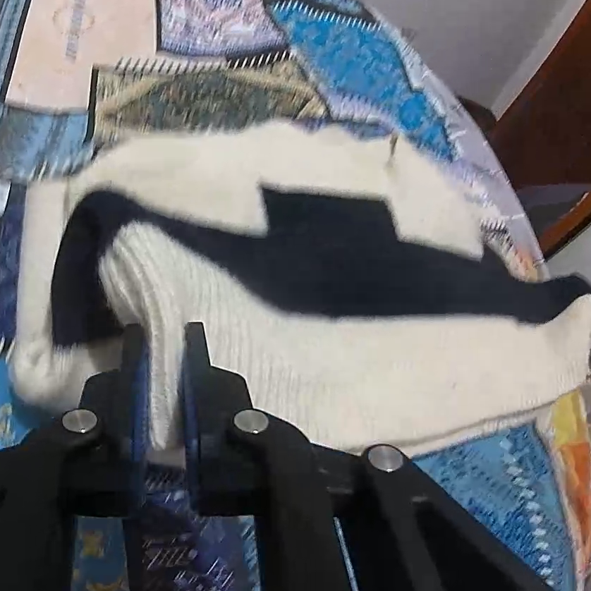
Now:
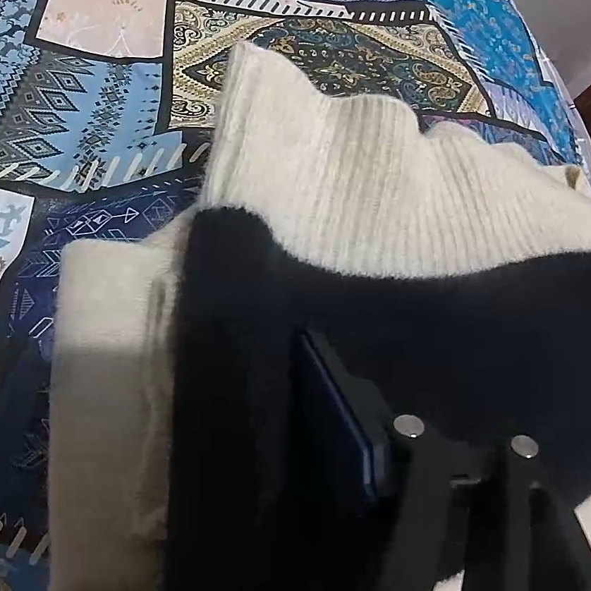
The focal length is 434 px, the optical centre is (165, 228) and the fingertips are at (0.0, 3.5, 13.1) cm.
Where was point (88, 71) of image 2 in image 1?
[40, 118]
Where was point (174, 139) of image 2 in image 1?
[89, 150]
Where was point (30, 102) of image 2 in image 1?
[6, 136]
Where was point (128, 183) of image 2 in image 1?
[63, 172]
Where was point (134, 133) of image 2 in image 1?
[67, 149]
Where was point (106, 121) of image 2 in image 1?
[52, 145]
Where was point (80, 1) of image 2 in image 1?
[32, 73]
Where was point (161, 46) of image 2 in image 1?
[88, 100]
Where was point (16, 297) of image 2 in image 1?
[2, 231]
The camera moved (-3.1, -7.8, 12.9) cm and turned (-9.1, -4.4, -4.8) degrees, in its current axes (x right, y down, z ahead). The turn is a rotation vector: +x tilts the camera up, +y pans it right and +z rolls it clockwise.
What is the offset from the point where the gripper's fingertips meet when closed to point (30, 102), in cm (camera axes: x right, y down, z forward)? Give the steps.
In image 1: (6, 136)
Lens distortion: large, but it mostly cancels out here
Corrected for the turn = (6, 136) rotated by (9.1, 4.4, 4.8) degrees = (47, 52)
Parallax in y = 52 - 102 = -50 px
Pixels from centre = 52 - 228 = -176 px
Depth = (focal length * move down - pixels from centre * move ahead) / parallax = (434 * (-7.8) - (-176) * 12.9) / (-50) = (-3385.2 - (-2270.4)) / (-50) = -1114.8 / (-50) = 22.3 cm
Right of the camera: about -7.4 cm
Down from the camera: about -6.9 cm
From the fingertips = (right, down, depth) - fingertips = (-7.4, -6.9, 22.3) - (0.0, 3.5, 13.1) = (-7.4, -10.4, 9.2) cm
Between the fingers? no
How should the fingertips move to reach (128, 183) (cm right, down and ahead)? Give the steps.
In image 1: (63, 172)
Lens distortion: small
Corrected for the turn = (63, 172) rotated by (9.1, 4.4, 4.8) degrees = (103, 94)
Parallax in y = 94 - 183 = -89 px
Pixels from centre = 94 - 228 = -134 px
Depth = (focal length * move down - pixels from centre * move ahead) / parallax = (434 * (-7.8) - (-134) * 12.9) / (-89) = (-3385.2 - (-1728.6)) / (-89) = -1656.6 / (-89) = 18.6 cm
Right of the camera = (x - centre x) * depth / focal length = (128 - 165) * 18.6 / 434 = -1.6 cm
Down from the camera = (y - centre y) * depth / focal length = (183 - 228) * 18.6 / 434 = -1.9 cm
From the fingertips = (right, down, depth) - fingertips = (-1.6, -1.9, 18.6) - (0.0, 3.5, 13.1) = (-1.6, -5.4, 5.5) cm
Between the fingers? no
